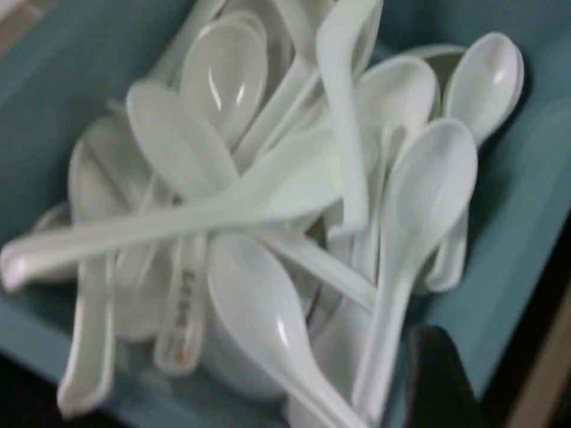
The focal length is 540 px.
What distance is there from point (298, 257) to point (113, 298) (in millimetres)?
81

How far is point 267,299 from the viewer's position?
0.761ft

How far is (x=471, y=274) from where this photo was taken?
0.814ft

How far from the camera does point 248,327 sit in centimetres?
22.3

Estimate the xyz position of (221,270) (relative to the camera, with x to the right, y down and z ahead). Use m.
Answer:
(-0.027, 0.024, 0.227)

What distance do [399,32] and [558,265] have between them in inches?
6.85

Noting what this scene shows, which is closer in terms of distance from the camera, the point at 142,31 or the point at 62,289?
the point at 62,289

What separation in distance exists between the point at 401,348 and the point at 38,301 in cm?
15.1

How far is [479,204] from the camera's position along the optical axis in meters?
0.28

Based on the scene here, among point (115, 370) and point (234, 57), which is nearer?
point (115, 370)

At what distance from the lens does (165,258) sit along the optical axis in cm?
23.0

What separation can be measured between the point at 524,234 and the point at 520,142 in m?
0.07

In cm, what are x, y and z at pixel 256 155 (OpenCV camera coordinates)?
(-1.4, -2.7, 25.2)

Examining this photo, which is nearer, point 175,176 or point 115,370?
point 115,370

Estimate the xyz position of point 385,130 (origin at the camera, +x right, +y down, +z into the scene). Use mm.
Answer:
(46, -38, 244)

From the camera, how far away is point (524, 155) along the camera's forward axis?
276mm

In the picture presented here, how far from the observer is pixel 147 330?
0.21 meters

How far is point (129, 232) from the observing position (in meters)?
0.21

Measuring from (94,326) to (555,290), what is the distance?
0.20 metres

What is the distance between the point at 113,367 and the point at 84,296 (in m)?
0.03

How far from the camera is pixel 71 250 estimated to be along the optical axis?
7.64 inches
